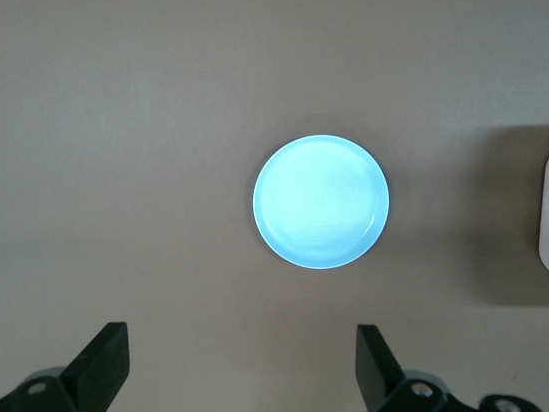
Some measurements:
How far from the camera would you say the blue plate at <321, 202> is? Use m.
The blue plate at <321, 202> sits about 0.541 m away.
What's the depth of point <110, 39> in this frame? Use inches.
It's 20.5 in away.
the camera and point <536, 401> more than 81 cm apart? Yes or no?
No
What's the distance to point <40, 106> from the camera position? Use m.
Around 0.537 m.
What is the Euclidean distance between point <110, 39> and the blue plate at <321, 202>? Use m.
Roughly 0.367 m.
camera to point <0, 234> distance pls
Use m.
The camera is 0.568 m from point <0, 234>.
